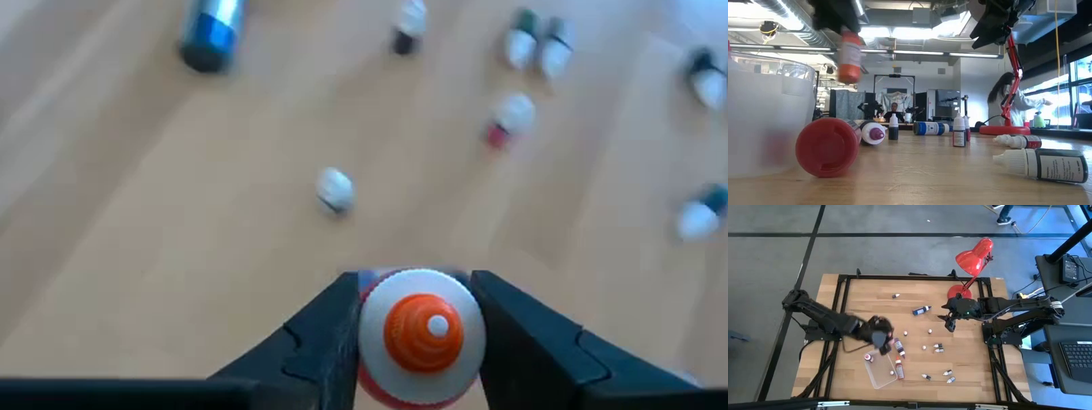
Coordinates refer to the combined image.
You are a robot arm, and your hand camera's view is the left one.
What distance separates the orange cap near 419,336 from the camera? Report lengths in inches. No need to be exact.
roughly 3 inches
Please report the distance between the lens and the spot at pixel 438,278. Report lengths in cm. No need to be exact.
roughly 9 centimeters
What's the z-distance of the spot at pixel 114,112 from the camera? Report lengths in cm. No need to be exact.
roughly 30 centimeters
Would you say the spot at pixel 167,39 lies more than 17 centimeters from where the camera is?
yes
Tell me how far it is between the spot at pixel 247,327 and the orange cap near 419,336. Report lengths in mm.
roughly 205 millimeters
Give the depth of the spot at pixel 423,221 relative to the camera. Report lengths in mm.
roughly 296 millimeters
